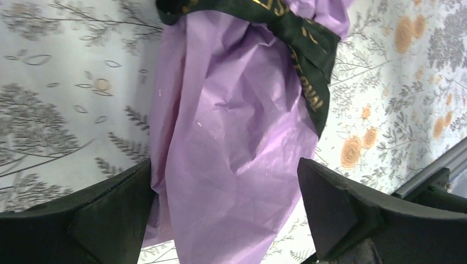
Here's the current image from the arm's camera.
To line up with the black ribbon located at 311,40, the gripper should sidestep right.
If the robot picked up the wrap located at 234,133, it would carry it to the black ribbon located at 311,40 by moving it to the right in the frame.
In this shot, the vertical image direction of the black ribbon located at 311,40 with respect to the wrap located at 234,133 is up.
